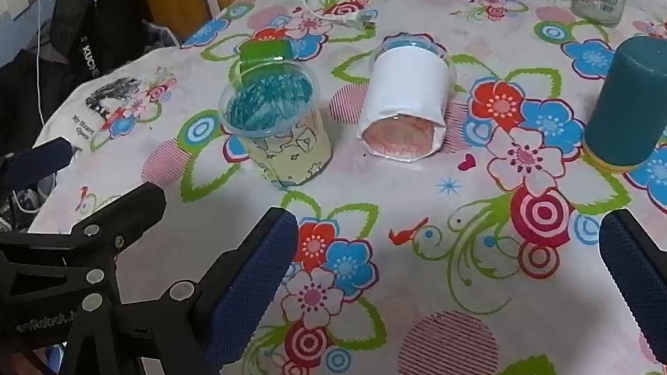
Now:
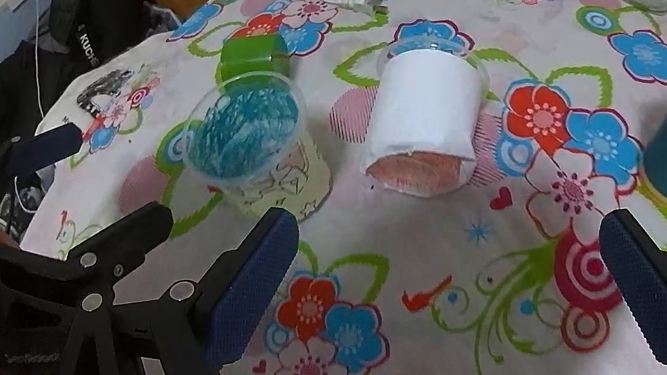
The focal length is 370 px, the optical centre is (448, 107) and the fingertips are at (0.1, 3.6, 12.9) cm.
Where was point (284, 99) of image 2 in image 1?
[299, 82]
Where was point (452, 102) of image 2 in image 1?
[429, 82]
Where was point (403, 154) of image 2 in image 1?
[391, 118]
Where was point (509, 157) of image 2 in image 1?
[473, 133]
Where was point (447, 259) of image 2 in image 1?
[424, 206]
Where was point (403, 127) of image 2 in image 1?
[390, 99]
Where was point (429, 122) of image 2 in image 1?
[411, 95]
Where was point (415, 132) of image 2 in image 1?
[400, 102]
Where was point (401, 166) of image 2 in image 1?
[388, 133]
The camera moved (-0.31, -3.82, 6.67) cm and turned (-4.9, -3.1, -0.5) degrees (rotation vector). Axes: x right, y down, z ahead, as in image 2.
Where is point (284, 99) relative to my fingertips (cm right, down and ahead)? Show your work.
Match in image 1: (299, 82)
Lens distortion: small
Without the rotation = (299, 82) rotated by (4.9, 3.1, 0.5) degrees = (321, 50)
Shift in y = 50 - 99 = -49 px
Pixels from centre = 50 - 107 = -57 px
Depth = (focal length * move down - pixels from centre * move ahead) / shift = (370 * (-3.82) - (-57) * 6.67) / (-49) = (-1413.4 - (-380.19)) / (-49) = -1033.21 / (-49) = 21.1 cm
Right of the camera ≈ -10.0 cm
Down from the camera ≈ -0.5 cm
Offset = (right, down, depth) - fingertips = (-10.0, -0.5, 21.1) - (0.1, 3.6, 12.9) = (-10.1, -4.1, 8.2) cm
Would the fingertips close on that exact spot? no
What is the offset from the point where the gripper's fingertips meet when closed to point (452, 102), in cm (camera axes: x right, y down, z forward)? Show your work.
Match in image 1: (429, 82)
Lens distortion: small
Without the rotation = (429, 82) rotated by (4.9, 3.1, 0.5) degrees = (449, 50)
Shift in y = 50 - 102 = -52 px
Pixels from centre = 50 - 107 = -57 px
Depth = (focal length * move down - pixels from centre * move ahead) / shift = (370 * (-3.82) - (-57) * 6.67) / (-52) = (-1413.4 - (-380.19)) / (-52) = -1033.21 / (-52) = 19.9 cm
Right of the camera = (x - centre x) * depth / focal length = (452 - 448) * 19.9 / 370 = 0.2 cm
Down from the camera = (y - centre y) * depth / focal length = (102 - 107) * 19.9 / 370 = -0.3 cm
Offset = (right, down, depth) - fingertips = (0.2, -0.3, 19.9) - (0.1, 3.6, 12.9) = (0.1, -3.9, 7.0) cm
Would the fingertips close on that exact spot? no
